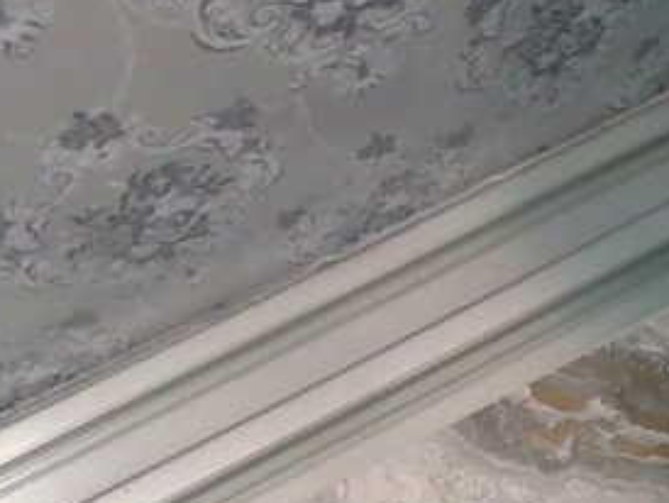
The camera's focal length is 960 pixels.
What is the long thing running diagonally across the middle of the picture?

A pale, grooved trim or rail

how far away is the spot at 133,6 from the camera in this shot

approximately 0.160 m

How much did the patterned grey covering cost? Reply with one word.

Unknown

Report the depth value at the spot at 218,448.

approximately 0.242 m

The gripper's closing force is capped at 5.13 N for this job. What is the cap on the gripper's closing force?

The closing force is capped at 5.13 N.

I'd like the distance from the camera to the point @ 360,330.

approximately 0.249 m

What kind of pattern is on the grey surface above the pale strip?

It has a floral pattern with darker grey flowers and curling scrolls.

